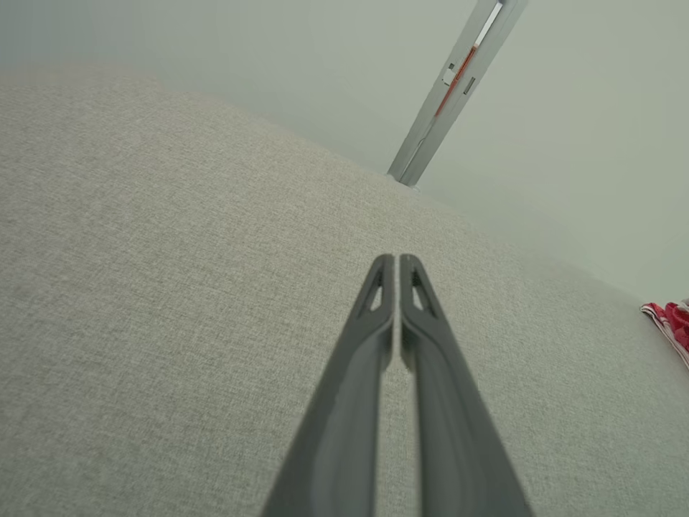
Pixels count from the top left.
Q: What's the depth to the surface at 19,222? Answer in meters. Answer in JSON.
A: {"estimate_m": 0.220}
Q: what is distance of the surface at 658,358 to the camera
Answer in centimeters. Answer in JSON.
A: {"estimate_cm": 39.5}
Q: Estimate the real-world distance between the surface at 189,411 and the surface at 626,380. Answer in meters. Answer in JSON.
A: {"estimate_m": 0.400}
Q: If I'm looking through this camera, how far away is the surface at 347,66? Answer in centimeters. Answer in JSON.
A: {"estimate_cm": 67.8}
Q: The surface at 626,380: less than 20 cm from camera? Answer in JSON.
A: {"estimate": false}
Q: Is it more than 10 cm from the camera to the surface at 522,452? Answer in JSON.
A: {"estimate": true}
